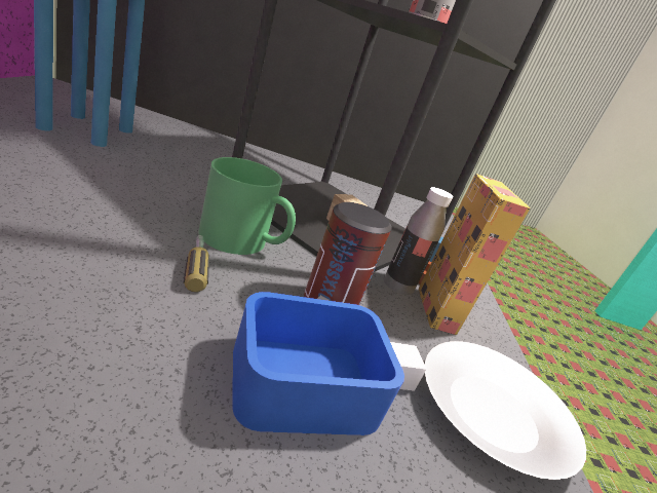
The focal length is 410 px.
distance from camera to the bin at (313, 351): 40.6 cm
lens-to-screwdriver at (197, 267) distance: 43.3 cm
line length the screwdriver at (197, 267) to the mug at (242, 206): 9.8 cm
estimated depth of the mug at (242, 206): 49.3 cm
